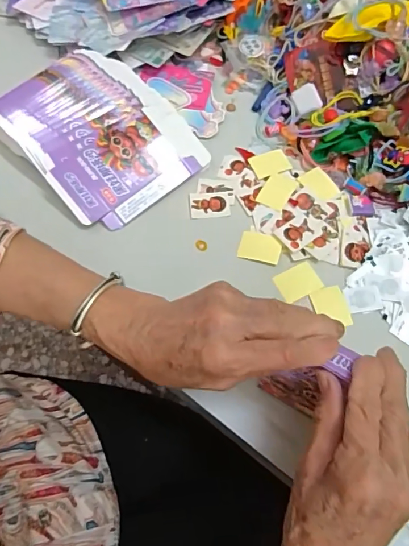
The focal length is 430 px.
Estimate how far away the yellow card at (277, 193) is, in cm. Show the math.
Opposite edges: (288, 172), (265, 206)
Real size: about 4.2 cm
Apparent size = sqrt((288 - 265)^2 + (206 - 172)^2) = 41 px
Distance = focal length * real size / apparent size = 430 * 4.2 / 41 = 44.0 cm
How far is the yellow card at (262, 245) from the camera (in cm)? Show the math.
Opposite edges: (239, 243), (281, 253)
Real size: about 4.2 cm
Apparent size = sqrt((281 - 239)^2 + (253 - 243)^2) = 43 px
Distance = focal length * real size / apparent size = 430 * 4.2 / 43 = 42.0 cm
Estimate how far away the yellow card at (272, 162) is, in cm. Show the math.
Opposite edges: (252, 169), (287, 157)
Real size: about 4.0 cm
Apparent size = sqrt((287 - 252)^2 + (169 - 157)^2) = 37 px
Distance = focal length * real size / apparent size = 430 * 4.0 / 37 = 46.5 cm
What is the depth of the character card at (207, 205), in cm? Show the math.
Opposite edges: (189, 206), (230, 205)
Real size: about 4.2 cm
Apparent size = sqrt((230 - 189)^2 + (206 - 205)^2) = 41 px
Distance = focal length * real size / apparent size = 430 * 4.2 / 41 = 44.0 cm
